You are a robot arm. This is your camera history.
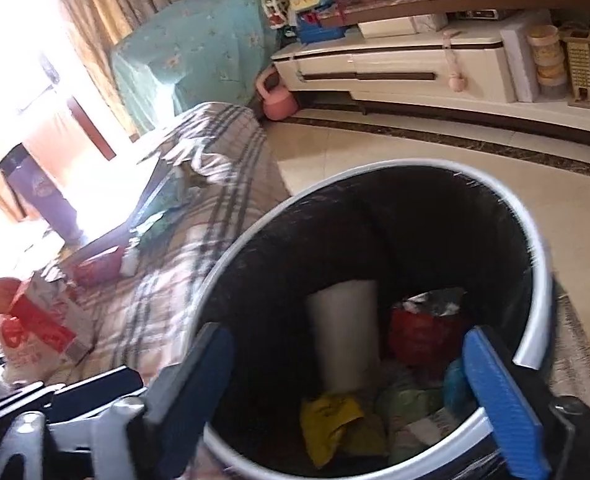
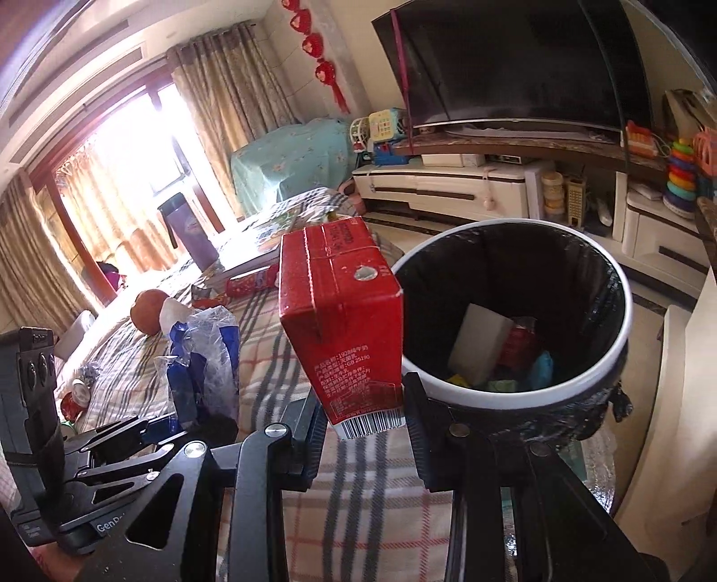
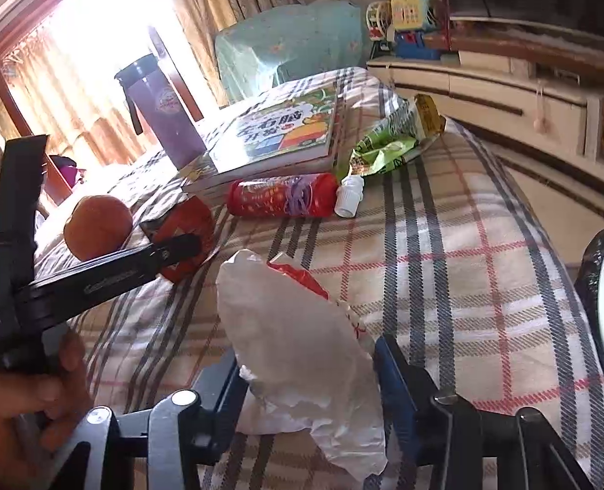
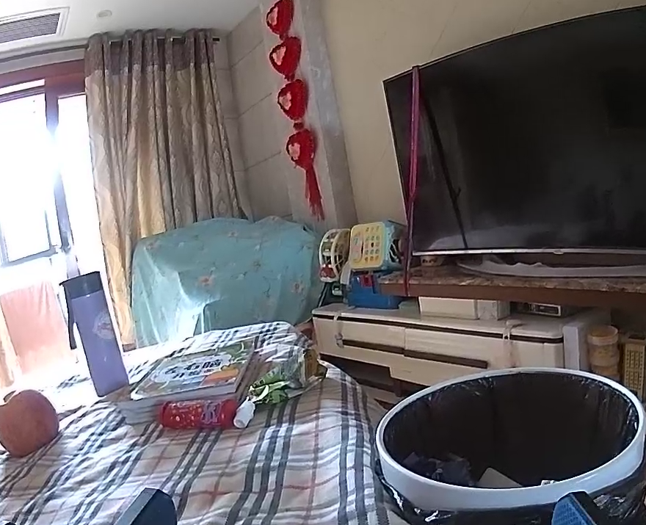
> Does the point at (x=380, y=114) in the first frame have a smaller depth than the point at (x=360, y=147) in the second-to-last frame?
No
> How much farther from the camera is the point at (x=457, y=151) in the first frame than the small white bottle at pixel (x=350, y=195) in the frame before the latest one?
32.6in
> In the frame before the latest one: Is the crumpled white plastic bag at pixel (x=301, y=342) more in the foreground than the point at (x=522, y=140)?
Yes
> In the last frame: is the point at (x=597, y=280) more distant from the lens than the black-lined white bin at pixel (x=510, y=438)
Yes
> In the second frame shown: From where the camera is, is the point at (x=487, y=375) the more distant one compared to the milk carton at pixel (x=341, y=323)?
Yes
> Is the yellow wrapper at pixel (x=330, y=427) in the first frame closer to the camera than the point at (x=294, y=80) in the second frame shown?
Yes
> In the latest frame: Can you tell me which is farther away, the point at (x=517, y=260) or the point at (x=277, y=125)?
The point at (x=277, y=125)
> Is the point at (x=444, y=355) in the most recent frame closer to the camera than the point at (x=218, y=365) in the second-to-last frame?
No
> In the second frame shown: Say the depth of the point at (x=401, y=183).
53.9in
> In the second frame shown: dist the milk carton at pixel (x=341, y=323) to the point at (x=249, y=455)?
1.8in
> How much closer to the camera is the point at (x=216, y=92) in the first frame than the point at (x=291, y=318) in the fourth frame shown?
13.3in
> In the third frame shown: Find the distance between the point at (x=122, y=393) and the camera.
6.2in
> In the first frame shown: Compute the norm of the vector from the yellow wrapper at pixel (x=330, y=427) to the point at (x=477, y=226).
6.3in
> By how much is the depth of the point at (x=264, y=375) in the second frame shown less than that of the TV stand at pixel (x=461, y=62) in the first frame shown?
26.6in
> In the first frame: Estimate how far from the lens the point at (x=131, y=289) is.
13.6in
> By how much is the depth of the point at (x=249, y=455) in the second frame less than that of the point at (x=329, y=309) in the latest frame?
74.2in
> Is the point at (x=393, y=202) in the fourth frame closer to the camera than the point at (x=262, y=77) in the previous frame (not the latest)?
No
